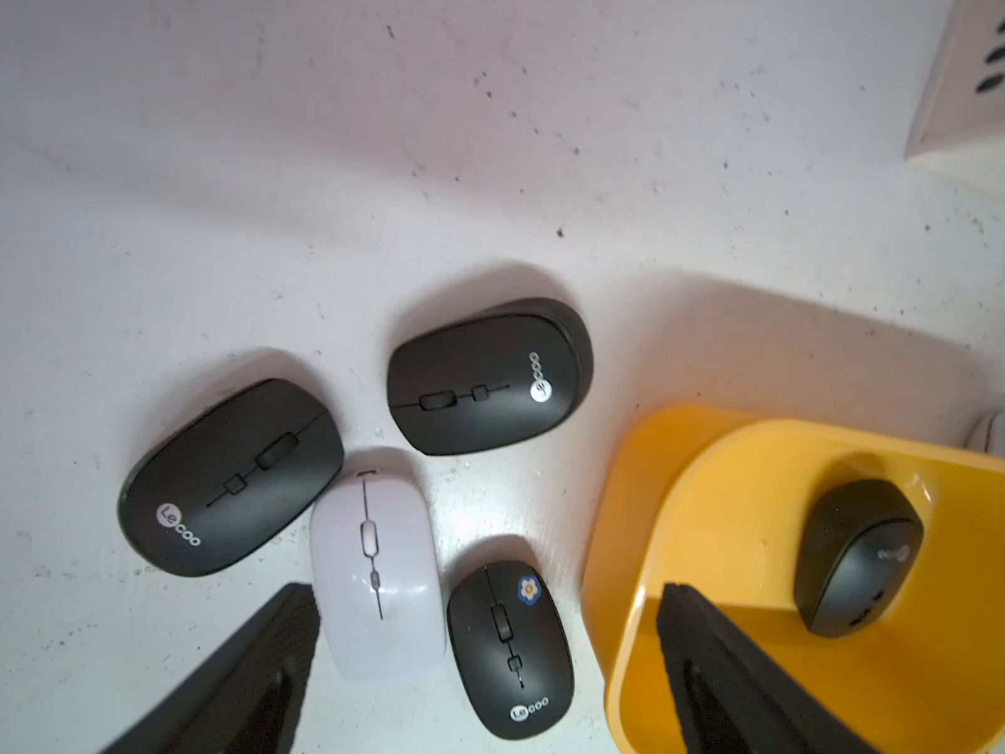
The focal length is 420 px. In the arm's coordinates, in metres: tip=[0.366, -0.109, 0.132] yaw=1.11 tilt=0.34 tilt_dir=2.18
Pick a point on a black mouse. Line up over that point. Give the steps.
Black mouse: pixel (220, 488)
Spot straight below the gripper: (446, 447)
Offset right in the picture ≈ -0.093 m
Offset up in the picture ≈ -0.007 m
Picture right, in the arm's axes = (cos(yaw), sin(yaw)) = (cos(1.11), sin(1.11)) = (0.445, 0.896)
Picture up, in the arm's axes = (-sin(yaw), cos(yaw)) = (-0.896, 0.445)
Move = offset right × picture right + offset up × picture up = -0.093 × (0.445, 0.896) + (-0.007) × (-0.896, 0.445) = (-0.035, -0.086) m
New position = tip + move = (0.366, -0.109) + (-0.035, -0.086) = (0.331, -0.195) m
Length of the move = √((-0.035)² + (-0.086)²) = 0.093 m
Lined up to begin with (within 0.02 m)? 0.093 ≥ 0.02, so no
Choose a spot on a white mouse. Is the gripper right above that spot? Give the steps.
White mouse: pixel (379, 598)
Spot straight below the gripper: (446, 447)
Offset right in the picture ≈ -0.032 m
Offset up in the picture ≈ -0.065 m
Picture right, in the arm's axes = (cos(yaw), sin(yaw)) = (cos(1.11), sin(1.11)) = (0.445, 0.896)
Picture up, in the arm's axes = (-sin(yaw), cos(yaw)) = (-0.896, 0.445)
Move = offset right × picture right + offset up × picture up = -0.032 × (0.445, 0.896) + (-0.065) × (-0.896, 0.445) = (0.044, -0.058) m
New position = tip + move = (0.366, -0.109) + (0.044, -0.058) = (0.410, -0.167) m
Length of the move = √(0.044² + (-0.058)²) = 0.073 m
Lined up (within 0.02 m)? 0.073 ≥ 0.02, so no
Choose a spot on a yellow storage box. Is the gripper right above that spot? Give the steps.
Yellow storage box: pixel (718, 480)
Spot straight below the gripper: (446, 447)
Offset right in the picture ≈ 0.156 m
Offset up in the picture ≈ -0.032 m
Picture right, in the arm's axes = (cos(yaw), sin(yaw)) = (cos(1.11), sin(1.11)) = (0.445, 0.896)
Picture up, in the arm's axes = (-sin(yaw), cos(yaw)) = (-0.896, 0.445)
Move = offset right × picture right + offset up × picture up = 0.156 × (0.445, 0.896) + (-0.032) × (-0.896, 0.445) = (0.098, 0.126) m
New position = tip + move = (0.366, -0.109) + (0.098, 0.126) = (0.464, 0.017) m
Length of the move = √(0.098² + 0.126²) = 0.160 m
Lined up (within 0.02 m)? 0.160 ≥ 0.02, so no
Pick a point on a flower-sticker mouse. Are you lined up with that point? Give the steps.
Flower-sticker mouse: pixel (529, 587)
Spot straight below the gripper: (446, 447)
Offset right in the picture ≈ 0.042 m
Offset up in the picture ≈ -0.074 m
Picture right, in the arm's axes = (cos(yaw), sin(yaw)) = (cos(1.11), sin(1.11)) = (0.445, 0.896)
Picture up, in the arm's axes = (-sin(yaw), cos(yaw)) = (-0.896, 0.445)
Move = offset right × picture right + offset up × picture up = 0.042 × (0.445, 0.896) + (-0.074) × (-0.896, 0.445) = (0.085, 0.005) m
New position = tip + move = (0.366, -0.109) + (0.085, 0.005) = (0.451, -0.104) m
Length of the move = √(0.085² + 0.005²) = 0.085 m
Lined up (within 0.02 m)? 0.085 ≥ 0.02, so no
